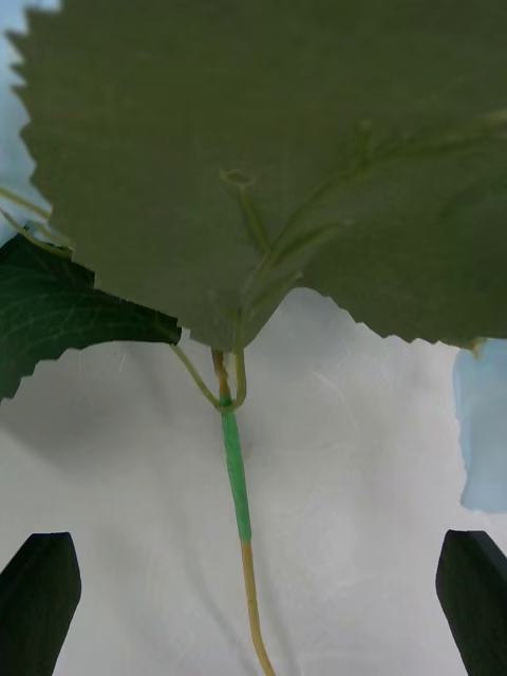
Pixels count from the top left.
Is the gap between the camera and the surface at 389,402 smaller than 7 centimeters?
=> No.
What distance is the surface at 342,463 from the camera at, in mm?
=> About 155 millimeters.
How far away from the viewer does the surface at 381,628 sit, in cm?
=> About 16.5 centimeters.
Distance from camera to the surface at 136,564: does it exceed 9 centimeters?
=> Yes.
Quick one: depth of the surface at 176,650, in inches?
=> About 6.4 inches.
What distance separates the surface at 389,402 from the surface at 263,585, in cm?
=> About 8.6 centimeters.
